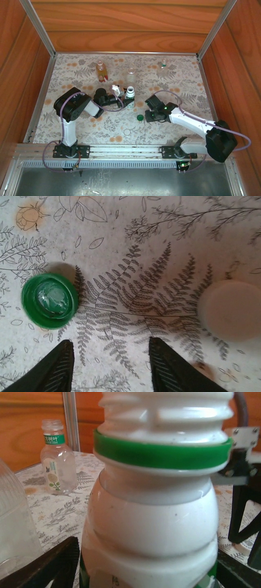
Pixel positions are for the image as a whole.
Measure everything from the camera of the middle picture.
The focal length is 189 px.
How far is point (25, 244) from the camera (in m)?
0.142
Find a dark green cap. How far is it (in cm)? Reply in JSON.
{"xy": [50, 301], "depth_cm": 14.3}
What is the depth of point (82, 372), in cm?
14.9
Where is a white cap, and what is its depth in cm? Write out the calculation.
Location: (232, 310)
Edge pixels: (229, 279), (229, 340)
Span in pixels = 340 - 279 = 61 px
Real span ~ 3.9 cm
Depth = focal length * real span / span in pixels = 189 * 3.9 / 61 = 12.1 cm
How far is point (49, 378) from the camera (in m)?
0.061
